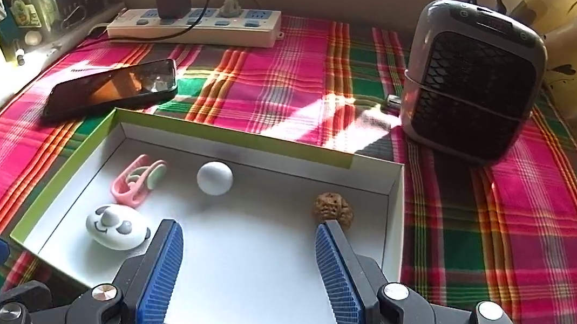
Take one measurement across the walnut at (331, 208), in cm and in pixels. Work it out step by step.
Physical span ≈ 2.7 cm
Endpoints: (313, 204), (353, 214)
Span in pixels = sqrt((353 - 313)^2 + (214 - 204)^2) = 41 px
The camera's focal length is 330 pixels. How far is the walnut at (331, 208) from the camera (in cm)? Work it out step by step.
Distance = focal length * physical span / span in pixels = 330 * 2.7 / 41 = 21.7 cm
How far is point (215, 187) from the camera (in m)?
0.236
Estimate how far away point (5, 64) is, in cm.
43.2
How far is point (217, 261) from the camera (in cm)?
20.8
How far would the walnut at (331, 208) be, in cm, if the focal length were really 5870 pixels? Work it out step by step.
Distance = focal length * physical span / span in pixels = 5870 * 2.7 / 41 = 386.6 cm
